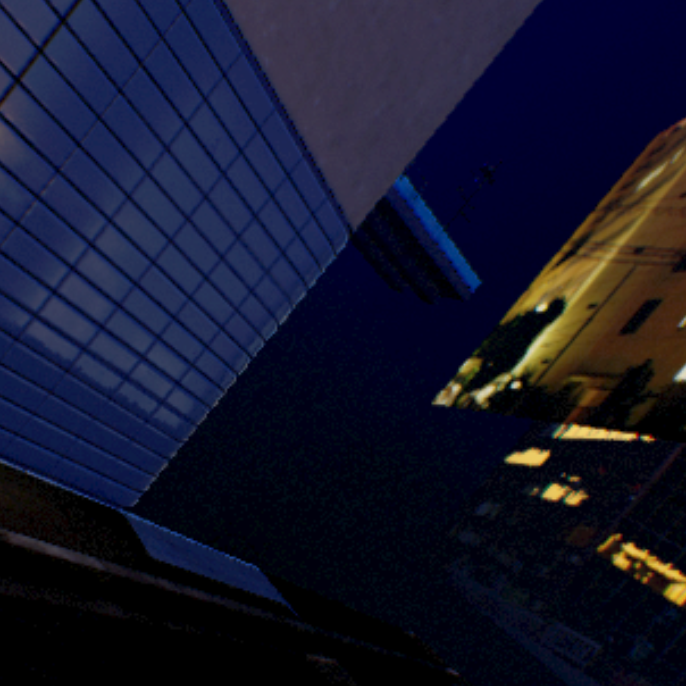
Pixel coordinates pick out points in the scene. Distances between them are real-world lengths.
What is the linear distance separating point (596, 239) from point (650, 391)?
2138 centimetres

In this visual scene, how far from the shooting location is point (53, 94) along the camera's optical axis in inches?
227

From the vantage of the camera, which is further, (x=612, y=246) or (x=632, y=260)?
(x=612, y=246)

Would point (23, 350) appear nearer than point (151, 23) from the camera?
No

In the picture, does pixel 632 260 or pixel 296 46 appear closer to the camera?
pixel 296 46

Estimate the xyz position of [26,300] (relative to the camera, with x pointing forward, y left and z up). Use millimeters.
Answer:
(6350, 2887, 375)

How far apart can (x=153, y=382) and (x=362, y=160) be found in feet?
11.6

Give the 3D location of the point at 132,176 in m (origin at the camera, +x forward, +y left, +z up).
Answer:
(6.65, 1.94, 1.48)

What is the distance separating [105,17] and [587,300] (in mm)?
40658

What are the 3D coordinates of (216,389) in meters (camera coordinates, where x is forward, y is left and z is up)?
(8.95, 1.61, -0.61)

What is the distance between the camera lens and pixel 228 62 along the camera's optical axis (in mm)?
6901

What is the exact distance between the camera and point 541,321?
47.2 metres

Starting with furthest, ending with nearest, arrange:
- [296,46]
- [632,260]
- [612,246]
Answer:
[612,246]
[632,260]
[296,46]

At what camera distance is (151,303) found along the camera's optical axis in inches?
295

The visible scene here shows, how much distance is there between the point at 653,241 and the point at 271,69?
127ft

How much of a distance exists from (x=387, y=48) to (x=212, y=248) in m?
2.81

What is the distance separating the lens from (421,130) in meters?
9.54

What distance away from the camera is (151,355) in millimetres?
7821

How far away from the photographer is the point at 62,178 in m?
6.12

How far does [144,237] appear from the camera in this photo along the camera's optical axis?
704cm

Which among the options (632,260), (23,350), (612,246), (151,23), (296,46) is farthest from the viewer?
(612,246)

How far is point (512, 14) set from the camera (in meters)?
9.76

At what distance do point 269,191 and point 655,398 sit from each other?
25.8 metres
